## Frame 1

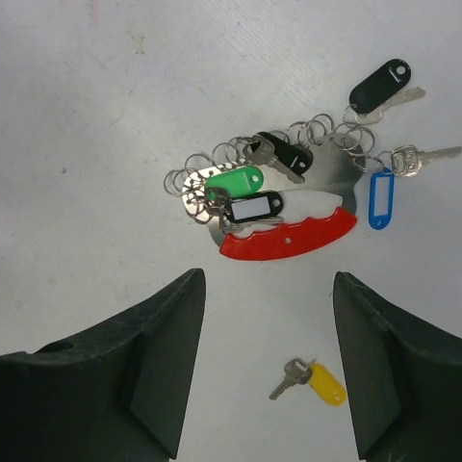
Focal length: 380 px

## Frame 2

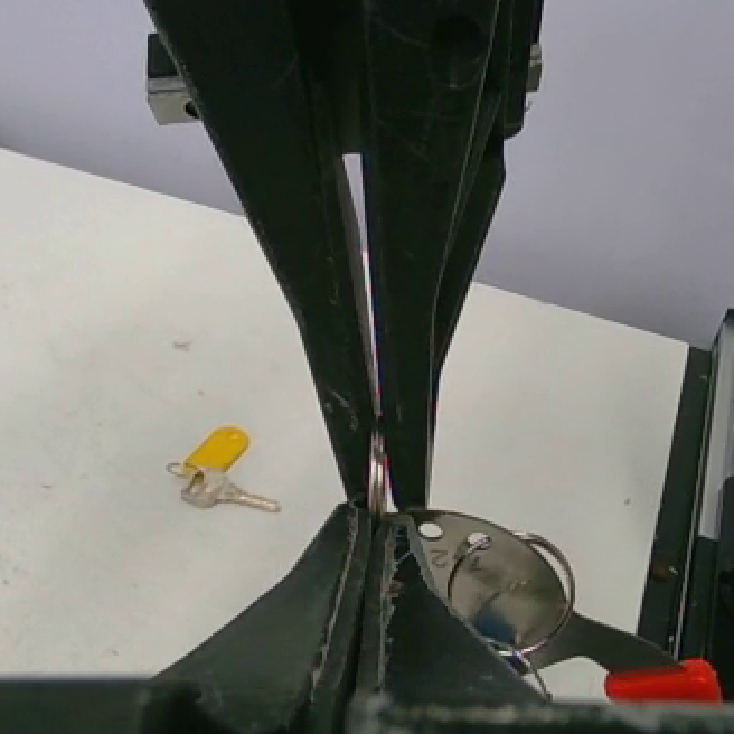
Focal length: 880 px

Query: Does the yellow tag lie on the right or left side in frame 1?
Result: right
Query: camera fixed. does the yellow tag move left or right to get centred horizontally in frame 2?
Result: right
